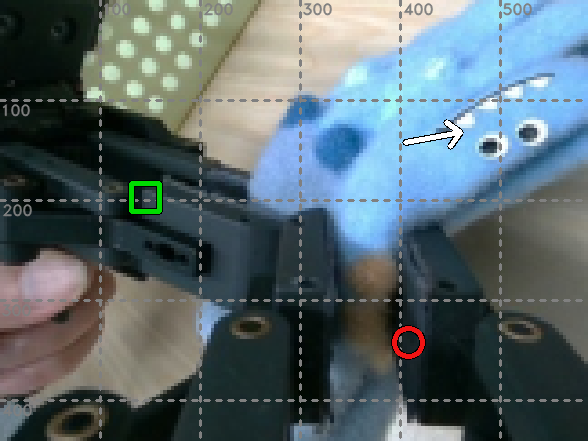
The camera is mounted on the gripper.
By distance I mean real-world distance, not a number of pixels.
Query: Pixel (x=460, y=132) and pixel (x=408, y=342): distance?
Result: About 1.6 in, straight-line.
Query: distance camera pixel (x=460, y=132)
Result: Its depth is about 3.6 in.
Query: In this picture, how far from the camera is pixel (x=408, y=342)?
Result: Its depth is about 3.2 in.
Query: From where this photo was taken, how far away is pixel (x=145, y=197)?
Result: Depth: 5.0 in.
